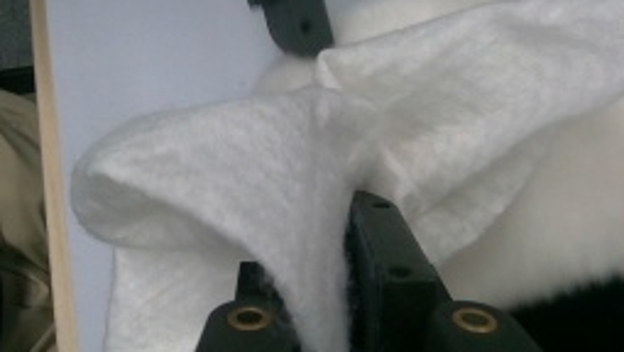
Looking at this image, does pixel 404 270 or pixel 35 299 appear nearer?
pixel 404 270

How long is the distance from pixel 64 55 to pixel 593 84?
232 mm

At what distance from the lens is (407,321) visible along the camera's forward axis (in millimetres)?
78

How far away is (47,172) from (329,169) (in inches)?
7.30

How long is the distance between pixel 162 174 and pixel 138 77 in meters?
0.176

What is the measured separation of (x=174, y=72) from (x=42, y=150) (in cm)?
7.2

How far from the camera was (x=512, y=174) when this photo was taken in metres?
0.130

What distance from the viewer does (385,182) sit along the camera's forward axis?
116 millimetres

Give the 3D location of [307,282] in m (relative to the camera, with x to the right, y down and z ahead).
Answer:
(-0.001, 0.017, 0.085)

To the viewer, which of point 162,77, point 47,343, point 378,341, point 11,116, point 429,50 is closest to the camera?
point 378,341

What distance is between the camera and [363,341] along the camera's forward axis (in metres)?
0.085

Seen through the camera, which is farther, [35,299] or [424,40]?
[35,299]

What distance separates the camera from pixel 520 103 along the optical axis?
11.6cm

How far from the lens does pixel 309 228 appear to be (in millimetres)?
91

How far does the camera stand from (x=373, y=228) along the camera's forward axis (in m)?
0.091

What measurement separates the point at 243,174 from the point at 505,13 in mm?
71

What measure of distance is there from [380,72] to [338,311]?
5.6 centimetres

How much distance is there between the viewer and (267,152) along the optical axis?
94 millimetres

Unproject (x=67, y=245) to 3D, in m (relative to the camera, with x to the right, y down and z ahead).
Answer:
(-0.104, 0.029, 0.217)

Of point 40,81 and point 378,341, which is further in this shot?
point 40,81

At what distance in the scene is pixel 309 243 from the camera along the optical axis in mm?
89

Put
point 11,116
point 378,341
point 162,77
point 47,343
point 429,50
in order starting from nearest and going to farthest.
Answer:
point 378,341, point 429,50, point 162,77, point 47,343, point 11,116

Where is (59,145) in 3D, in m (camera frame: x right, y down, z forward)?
(-0.115, -0.014, 0.236)
